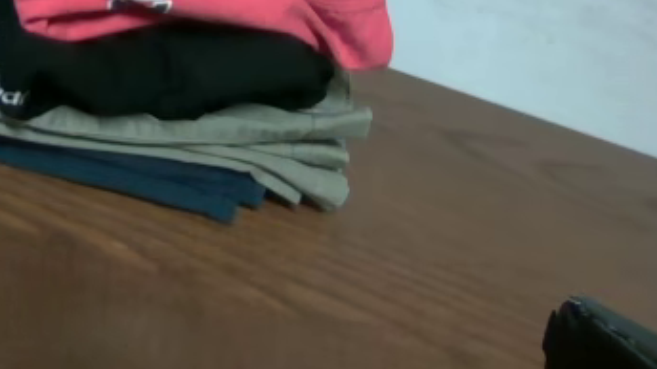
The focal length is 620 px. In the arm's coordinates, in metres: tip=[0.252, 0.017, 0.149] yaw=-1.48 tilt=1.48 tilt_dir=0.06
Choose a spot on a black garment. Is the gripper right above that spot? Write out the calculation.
Black garment: at (184, 67)
Where the gripper would land: below the picture
Gap right in the picture ≈ -0.012 m
Gap up in the picture ≈ 0.240 m
Picture right, in the arm's axes = (cos(yaw), sin(yaw)) = (cos(-1.48), sin(-1.48)) = (0.091, -0.996)
Picture up, in the arm's axes = (-sin(yaw), cos(yaw)) = (0.996, 0.091)
Move = gap right × picture right + gap up × picture up = -0.012 × (0.091, -0.996) + 0.240 × (0.996, 0.091) = (0.238, 0.034) m
Goal = tip + move = (0.252, 0.017) + (0.238, 0.034) = (0.490, 0.051) m
Distance to move = √(0.238² + 0.034²) = 0.240 m
Lined up (within 0.02 m)? 0.240 ≥ 0.02, so no
